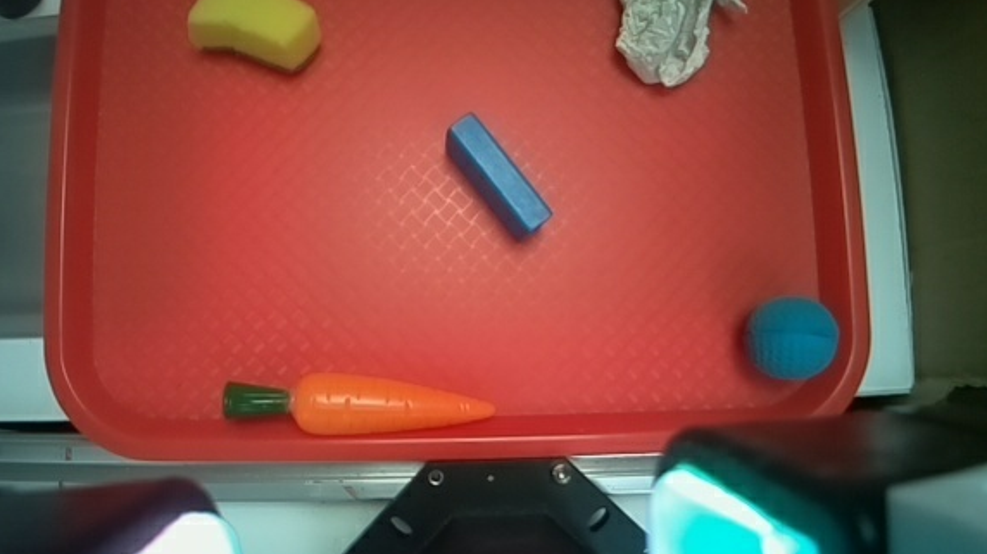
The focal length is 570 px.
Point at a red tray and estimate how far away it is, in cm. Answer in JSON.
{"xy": [444, 425], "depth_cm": 27.7}
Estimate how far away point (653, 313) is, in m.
0.299
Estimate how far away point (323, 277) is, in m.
0.297
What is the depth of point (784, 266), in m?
0.303
